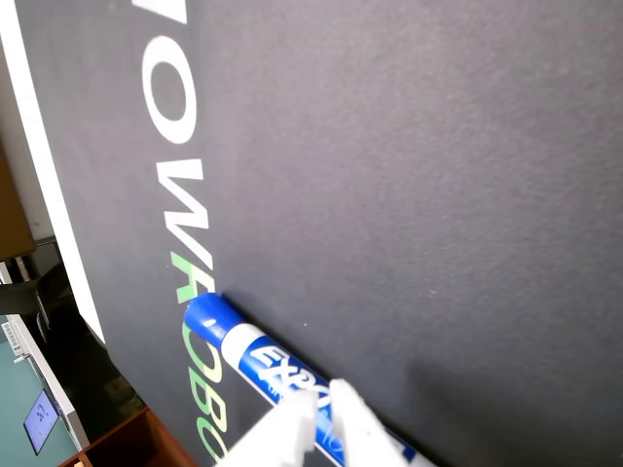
Please report the distance between the lens and point <240, 158>. (in cm) Number only.
11.7
Is it point <449, 449> or point <488, 66> that's closer to the camera?
point <488, 66>
For this image, determine the depth of point <548, 337>. (in cm) Number only.
7.1
